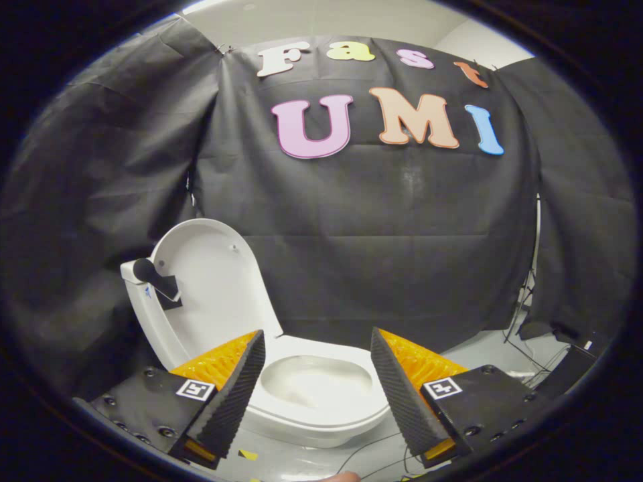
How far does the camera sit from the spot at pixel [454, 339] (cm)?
The spot at pixel [454, 339] sits about 74.3 cm away.

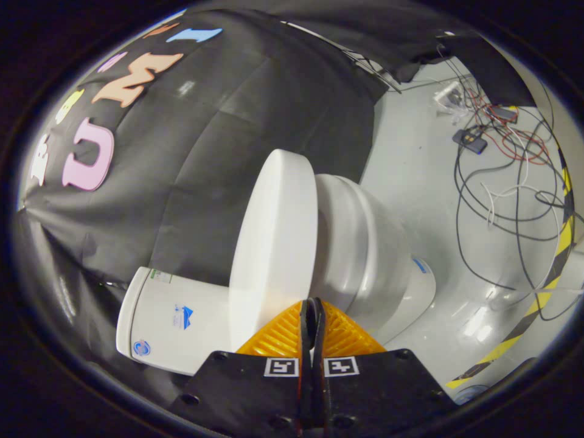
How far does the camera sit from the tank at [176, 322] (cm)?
The tank at [176, 322] sits about 31.9 cm away.

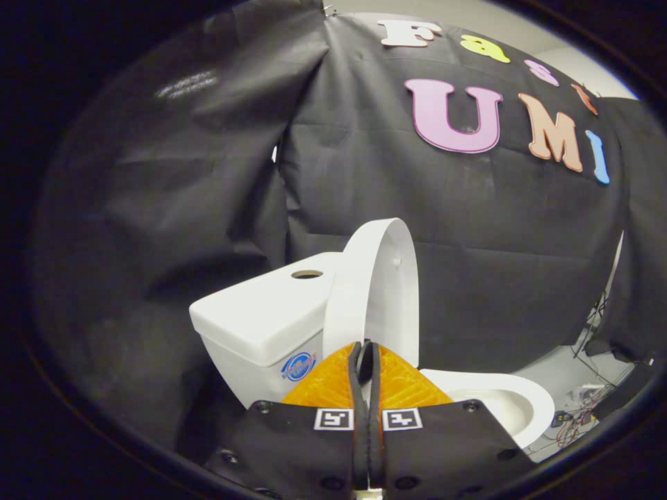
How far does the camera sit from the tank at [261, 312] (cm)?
The tank at [261, 312] sits about 19.1 cm away.

